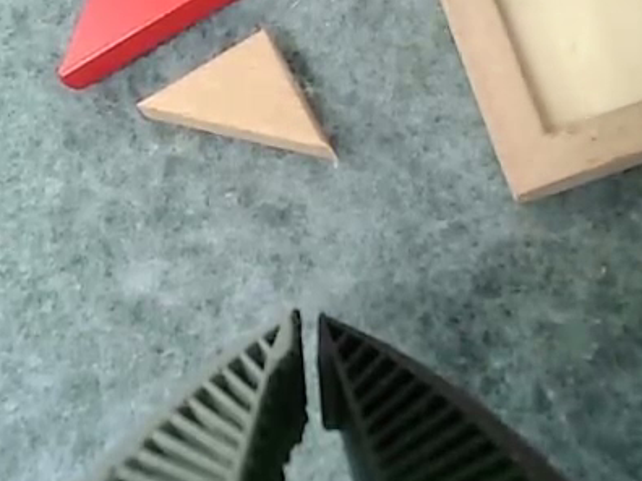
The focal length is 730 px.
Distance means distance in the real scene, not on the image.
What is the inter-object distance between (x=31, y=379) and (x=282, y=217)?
0.07m

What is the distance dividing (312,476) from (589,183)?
0.268 feet

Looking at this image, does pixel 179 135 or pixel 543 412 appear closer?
pixel 543 412

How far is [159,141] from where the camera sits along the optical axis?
0.18 meters

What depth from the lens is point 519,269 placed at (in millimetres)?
144

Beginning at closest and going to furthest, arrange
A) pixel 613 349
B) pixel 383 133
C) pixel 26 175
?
1. pixel 613 349
2. pixel 383 133
3. pixel 26 175

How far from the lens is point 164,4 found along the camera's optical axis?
6.93 inches

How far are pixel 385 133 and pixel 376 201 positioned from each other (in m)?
0.01

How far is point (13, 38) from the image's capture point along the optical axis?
198mm

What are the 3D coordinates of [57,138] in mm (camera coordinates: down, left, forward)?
(-25, 65, 187)

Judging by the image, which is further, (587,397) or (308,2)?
(308,2)

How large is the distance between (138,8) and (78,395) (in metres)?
0.09

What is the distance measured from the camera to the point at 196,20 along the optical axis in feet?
0.59

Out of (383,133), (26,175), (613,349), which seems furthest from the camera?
(26,175)

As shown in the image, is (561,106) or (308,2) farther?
(308,2)

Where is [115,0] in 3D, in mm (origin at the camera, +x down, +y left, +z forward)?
(-58, 49, 180)

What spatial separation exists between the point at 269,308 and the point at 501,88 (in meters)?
0.07

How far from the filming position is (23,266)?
183 mm

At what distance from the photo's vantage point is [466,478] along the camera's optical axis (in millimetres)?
88

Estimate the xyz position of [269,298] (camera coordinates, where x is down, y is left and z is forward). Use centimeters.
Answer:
(1.3, 1.1, 16.0)

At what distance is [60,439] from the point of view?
0.562 feet

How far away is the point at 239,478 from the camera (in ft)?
0.29
